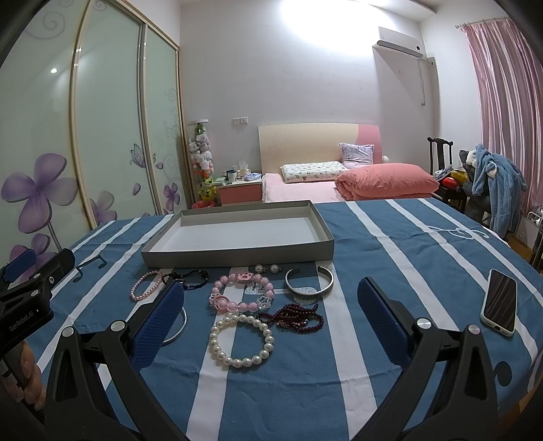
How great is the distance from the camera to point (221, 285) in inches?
10.88

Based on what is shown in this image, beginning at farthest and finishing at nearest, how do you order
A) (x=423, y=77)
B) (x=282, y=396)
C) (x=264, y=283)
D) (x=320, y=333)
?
1. (x=423, y=77)
2. (x=264, y=283)
3. (x=320, y=333)
4. (x=282, y=396)

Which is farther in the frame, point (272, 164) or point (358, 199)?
point (272, 164)

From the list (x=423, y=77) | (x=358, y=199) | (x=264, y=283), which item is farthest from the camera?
(x=423, y=77)

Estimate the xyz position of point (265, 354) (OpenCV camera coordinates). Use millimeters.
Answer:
(-5, 130, 173)

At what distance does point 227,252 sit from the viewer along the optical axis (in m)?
0.308

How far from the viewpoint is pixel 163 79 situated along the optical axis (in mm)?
1556

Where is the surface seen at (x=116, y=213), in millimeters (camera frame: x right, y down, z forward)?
(-996, -45, 1078)

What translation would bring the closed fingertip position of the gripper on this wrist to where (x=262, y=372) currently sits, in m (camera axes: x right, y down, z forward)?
(-0.009, 0.107, 0.029)

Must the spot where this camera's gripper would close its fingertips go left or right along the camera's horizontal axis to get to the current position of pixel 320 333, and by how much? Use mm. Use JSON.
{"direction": "right", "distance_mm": 51}

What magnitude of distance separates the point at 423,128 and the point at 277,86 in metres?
2.116

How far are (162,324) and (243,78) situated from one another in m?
2.559

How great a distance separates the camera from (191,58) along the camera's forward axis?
183.7cm

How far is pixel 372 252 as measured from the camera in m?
0.325

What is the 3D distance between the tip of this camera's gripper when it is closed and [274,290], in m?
0.151

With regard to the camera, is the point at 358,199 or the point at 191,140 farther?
the point at 191,140

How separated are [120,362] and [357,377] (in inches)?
7.38

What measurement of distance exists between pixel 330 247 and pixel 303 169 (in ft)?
6.014

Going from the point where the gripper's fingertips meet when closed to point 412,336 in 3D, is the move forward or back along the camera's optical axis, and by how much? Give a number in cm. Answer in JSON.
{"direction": "back", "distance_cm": 7.4}

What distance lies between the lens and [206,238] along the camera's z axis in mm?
425

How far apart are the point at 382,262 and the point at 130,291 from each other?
407mm

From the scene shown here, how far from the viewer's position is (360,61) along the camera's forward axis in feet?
6.210

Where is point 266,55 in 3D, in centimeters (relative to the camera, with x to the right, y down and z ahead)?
(-5.7, -191.9, 189.0)

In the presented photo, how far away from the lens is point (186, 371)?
0.508 ft

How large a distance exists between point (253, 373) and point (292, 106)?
2467 mm

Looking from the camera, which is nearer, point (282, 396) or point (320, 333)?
point (282, 396)

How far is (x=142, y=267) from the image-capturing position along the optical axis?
33.0cm
